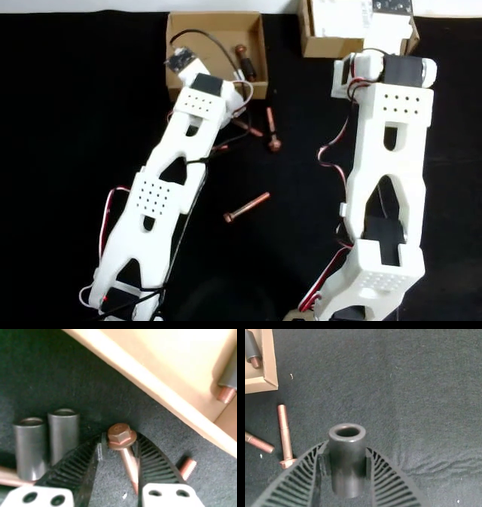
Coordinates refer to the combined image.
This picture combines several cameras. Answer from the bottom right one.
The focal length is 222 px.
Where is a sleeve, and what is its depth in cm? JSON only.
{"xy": [348, 465], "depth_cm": 11.7}
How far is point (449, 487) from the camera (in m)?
0.253
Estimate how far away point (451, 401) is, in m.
0.259
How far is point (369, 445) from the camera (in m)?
0.259
